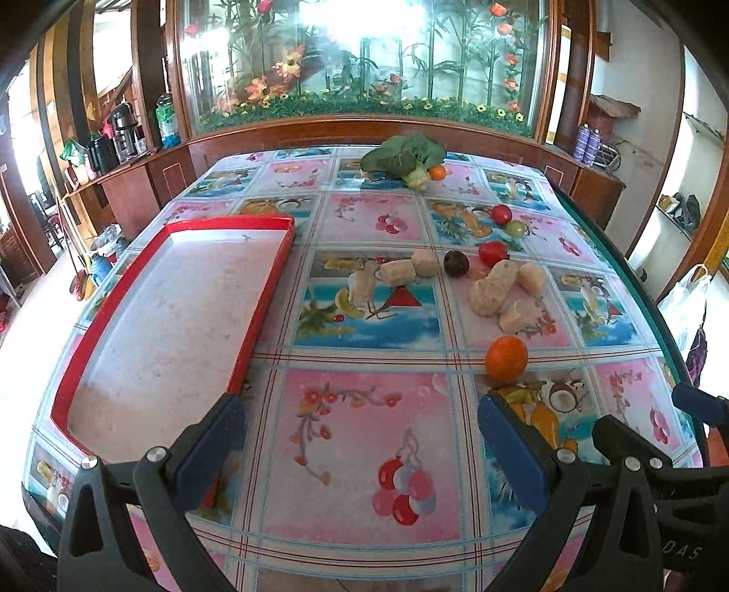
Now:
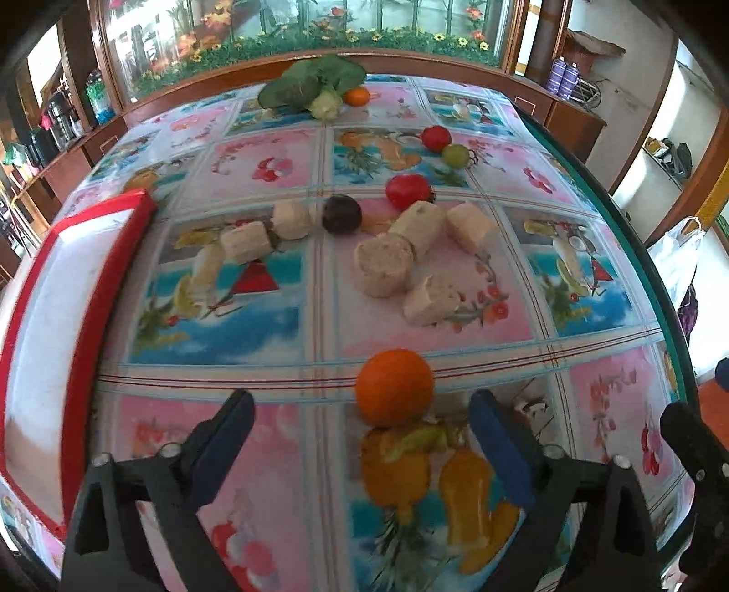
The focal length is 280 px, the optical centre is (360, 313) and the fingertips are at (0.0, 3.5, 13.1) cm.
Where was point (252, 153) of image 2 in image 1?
[366, 207]
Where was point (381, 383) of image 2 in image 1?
[506, 353]
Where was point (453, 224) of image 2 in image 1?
[523, 275]
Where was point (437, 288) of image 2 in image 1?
[521, 309]
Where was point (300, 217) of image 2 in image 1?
[434, 261]
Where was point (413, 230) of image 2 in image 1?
[503, 277]
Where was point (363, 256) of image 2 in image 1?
[481, 288]
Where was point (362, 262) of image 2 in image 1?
[481, 291]
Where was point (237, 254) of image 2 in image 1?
[392, 280]
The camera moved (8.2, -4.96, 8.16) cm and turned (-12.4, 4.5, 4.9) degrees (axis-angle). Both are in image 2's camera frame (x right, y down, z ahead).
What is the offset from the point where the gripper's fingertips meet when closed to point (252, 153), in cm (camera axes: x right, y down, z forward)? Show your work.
In image 1: (366, 207)
Lens distortion: too large to triangulate
Estimated depth ~ 24.6 cm
Right of the camera ~ -11.5 cm
Down from the camera ~ -17.0 cm
From the fingertips = (right, down, depth) - fingertips = (-11.5, -17.0, 24.6) - (0.0, 3.5, 13.1) = (-11.5, -20.5, 11.5) cm
Would closing now pinch that exact spot? no
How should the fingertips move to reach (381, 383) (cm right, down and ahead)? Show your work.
In image 1: (506, 353)
Lens distortion: noticeable, but triangulation still works here
Corrected for the turn = (506, 353) rotated by (12.4, -4.5, -4.9) degrees = (479, 281)
Parallax in y = 281 - 383 = -102 px
Pixels from centre = 281 - 313 = -32 px
Depth = (focal length * move down - pixels from centre * move ahead) / parallax = (280 * (-4.96) - (-32) * 8.16) / (-102) = (-1388.8 - (-261.12)) / (-102) = -1127.68 / (-102) = 11.1 cm
Right of the camera = (x - centre x) * depth / focal length = (381 - 360) * 11.1 / 280 = 0.8 cm
Down from the camera = (y - centre y) * depth / focal length = (383 - 313) * 11.1 / 280 = 2.8 cm
From the fingertips = (right, down, depth) - fingertips = (0.8, 2.8, 11.1) - (0.0, 3.5, 13.1) = (0.8, -0.7, -2.0) cm
Would closing now pinch that exact spot? maybe
